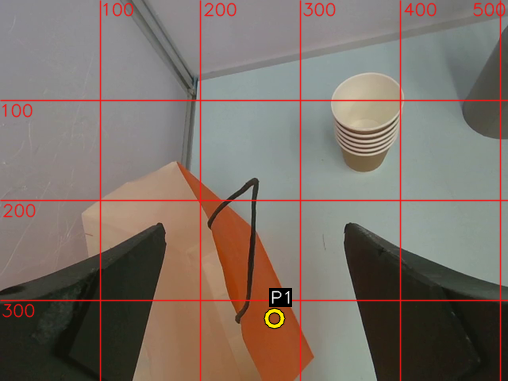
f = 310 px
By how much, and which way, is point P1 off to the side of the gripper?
The lateral move that lines the hand up with point P1 is 20 mm to the right.

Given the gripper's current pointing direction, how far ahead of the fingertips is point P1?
Along the gripper's pointing direction, point P1 lies ahead of the fingertips by 24 mm.

